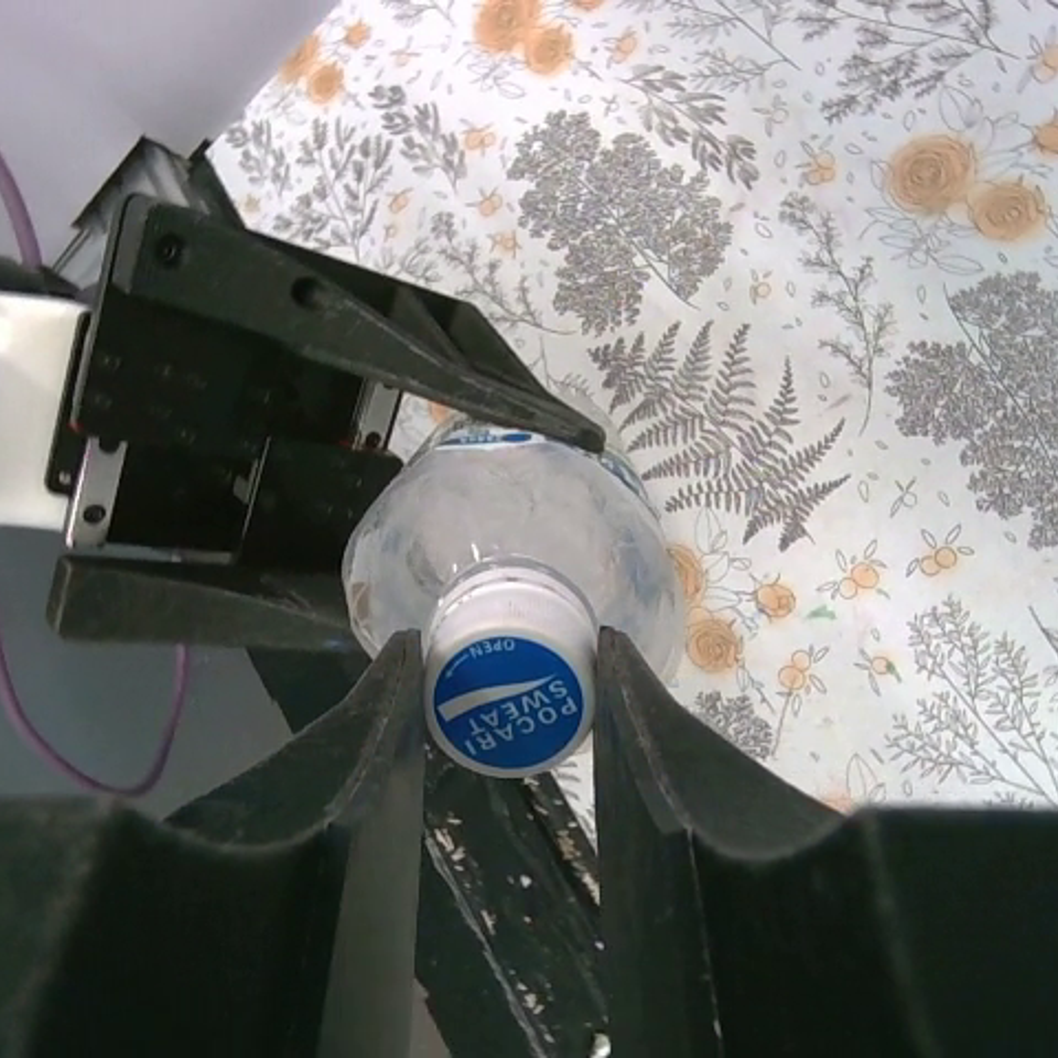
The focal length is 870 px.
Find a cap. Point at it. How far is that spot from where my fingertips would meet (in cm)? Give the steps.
Where the fingertips would meet: at (517, 650), depth ≈ 14.9 cm
Cap: at (512, 633), depth ≈ 13.5 cm
Ahead = object depth - fingertip depth = 13.5 - 14.9 = -1.4 cm
Right of the fingertips ≈ -0.1 cm
Down from the fingertips ≈ -0.4 cm
Straight-line distance = √(ahead² + right² + down²) = √((-1.4)² + (-0.1)² + (-0.4)²) = 1.5 cm
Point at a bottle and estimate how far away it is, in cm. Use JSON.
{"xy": [512, 541], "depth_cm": 16.7}
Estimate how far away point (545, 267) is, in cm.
50.8
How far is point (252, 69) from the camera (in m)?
0.65
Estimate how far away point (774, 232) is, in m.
0.45
